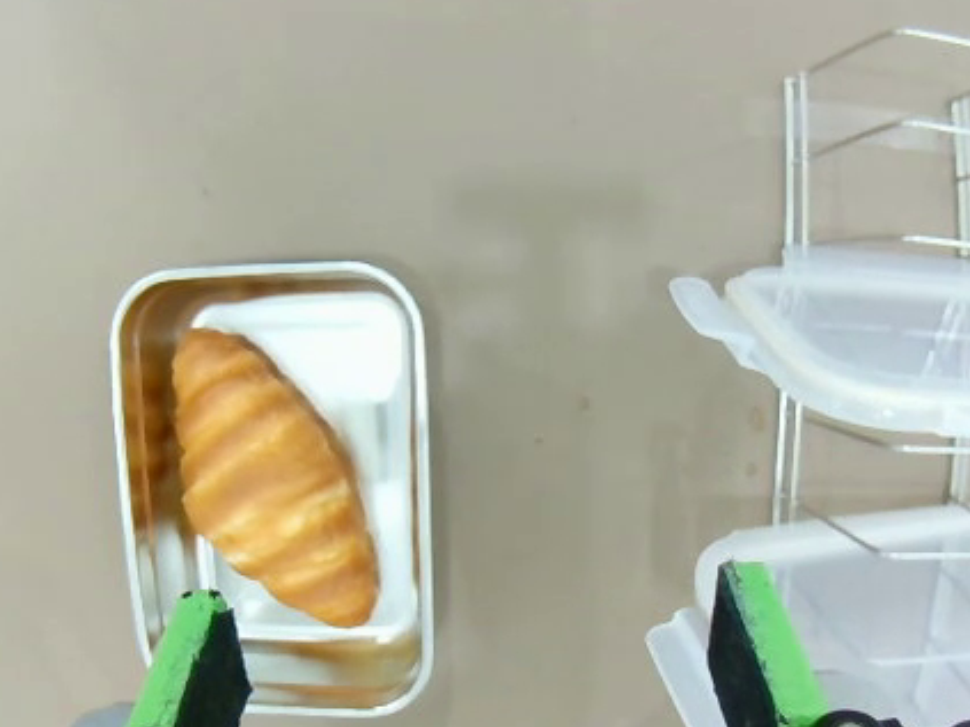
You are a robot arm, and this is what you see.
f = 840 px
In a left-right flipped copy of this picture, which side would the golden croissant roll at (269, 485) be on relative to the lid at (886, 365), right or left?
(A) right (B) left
A

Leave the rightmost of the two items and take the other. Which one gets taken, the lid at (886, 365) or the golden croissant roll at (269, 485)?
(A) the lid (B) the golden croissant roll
B

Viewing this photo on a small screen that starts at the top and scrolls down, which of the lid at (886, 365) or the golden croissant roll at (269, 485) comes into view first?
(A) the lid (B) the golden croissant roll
A

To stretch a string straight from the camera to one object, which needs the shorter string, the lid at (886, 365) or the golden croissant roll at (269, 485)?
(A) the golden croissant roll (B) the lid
B

